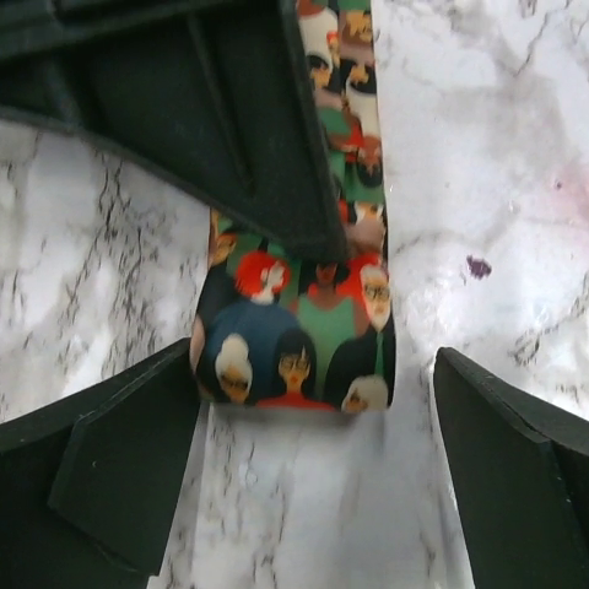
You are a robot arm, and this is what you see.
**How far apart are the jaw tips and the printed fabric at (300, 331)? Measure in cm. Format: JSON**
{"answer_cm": 2.9}

